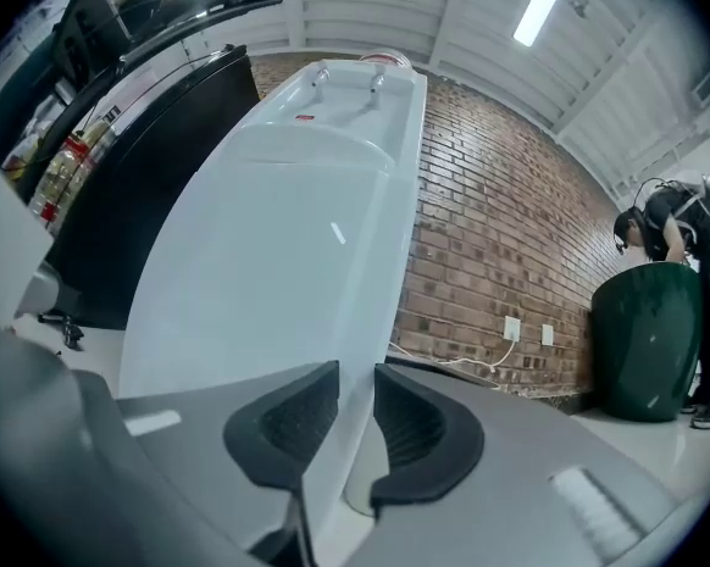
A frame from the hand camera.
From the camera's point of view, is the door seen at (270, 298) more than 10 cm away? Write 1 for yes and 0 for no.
1
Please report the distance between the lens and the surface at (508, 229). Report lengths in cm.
~66.3 cm
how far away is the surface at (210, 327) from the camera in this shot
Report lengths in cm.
~14.2 cm
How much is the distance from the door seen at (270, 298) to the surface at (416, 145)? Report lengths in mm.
~253 mm
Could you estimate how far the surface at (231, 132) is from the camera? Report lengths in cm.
~20.4 cm
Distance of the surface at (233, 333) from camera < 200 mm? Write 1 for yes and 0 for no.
1
